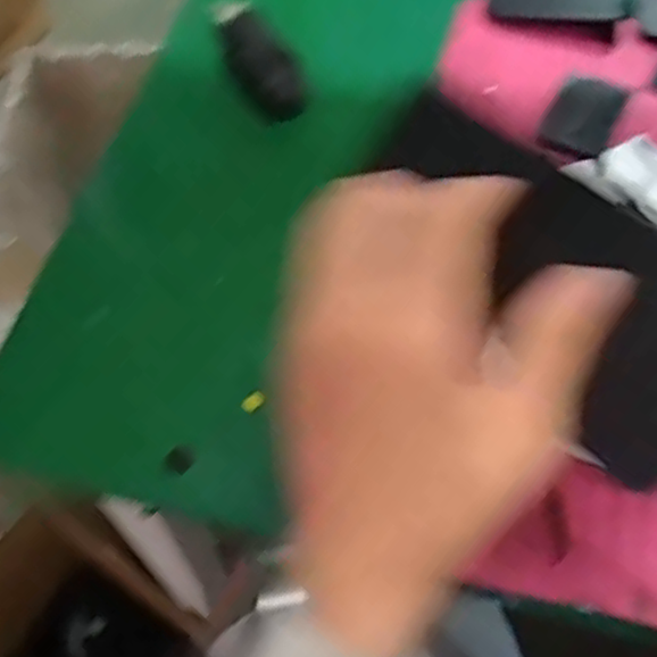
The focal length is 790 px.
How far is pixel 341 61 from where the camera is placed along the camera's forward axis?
0.627 meters

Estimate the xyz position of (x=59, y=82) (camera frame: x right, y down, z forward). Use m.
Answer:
(-0.341, -0.312, 0.991)

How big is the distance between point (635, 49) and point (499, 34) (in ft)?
0.236

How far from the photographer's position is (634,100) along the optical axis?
409 mm

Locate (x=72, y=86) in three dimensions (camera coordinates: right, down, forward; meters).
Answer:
(-0.328, -0.309, 1.000)

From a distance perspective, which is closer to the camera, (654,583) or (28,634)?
(654,583)

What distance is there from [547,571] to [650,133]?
0.227 meters

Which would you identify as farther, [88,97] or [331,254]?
[88,97]

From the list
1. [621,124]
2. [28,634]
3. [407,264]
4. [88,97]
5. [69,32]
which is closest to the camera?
[407,264]

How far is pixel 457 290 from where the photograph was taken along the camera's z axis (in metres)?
0.224

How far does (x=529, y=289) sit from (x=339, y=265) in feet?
0.193

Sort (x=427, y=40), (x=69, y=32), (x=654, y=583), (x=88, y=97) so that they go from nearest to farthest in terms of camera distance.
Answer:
(x=654, y=583)
(x=427, y=40)
(x=88, y=97)
(x=69, y=32)

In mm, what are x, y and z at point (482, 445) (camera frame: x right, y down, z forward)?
(43, 33, 223)

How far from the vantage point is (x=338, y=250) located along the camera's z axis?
0.762ft

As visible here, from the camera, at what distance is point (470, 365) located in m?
0.225

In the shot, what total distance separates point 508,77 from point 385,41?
0.676 feet

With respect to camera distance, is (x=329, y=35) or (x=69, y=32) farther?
(x=69, y=32)

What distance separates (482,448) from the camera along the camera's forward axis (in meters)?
0.222

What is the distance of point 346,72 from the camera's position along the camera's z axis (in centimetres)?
62.9

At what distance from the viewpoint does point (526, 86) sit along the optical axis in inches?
16.93

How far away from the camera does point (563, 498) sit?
1.000ft

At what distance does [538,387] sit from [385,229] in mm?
64

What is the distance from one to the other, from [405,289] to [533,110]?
0.244 m
